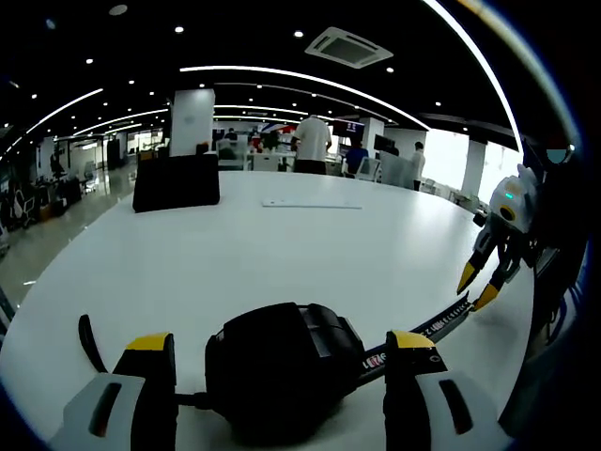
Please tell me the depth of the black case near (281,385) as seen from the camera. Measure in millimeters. ~61 mm
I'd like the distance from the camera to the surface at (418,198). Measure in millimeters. ~870 mm
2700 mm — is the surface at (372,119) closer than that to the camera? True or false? False
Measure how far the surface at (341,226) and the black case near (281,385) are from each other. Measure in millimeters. ~356 mm
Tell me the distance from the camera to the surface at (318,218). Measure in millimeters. ~421 mm
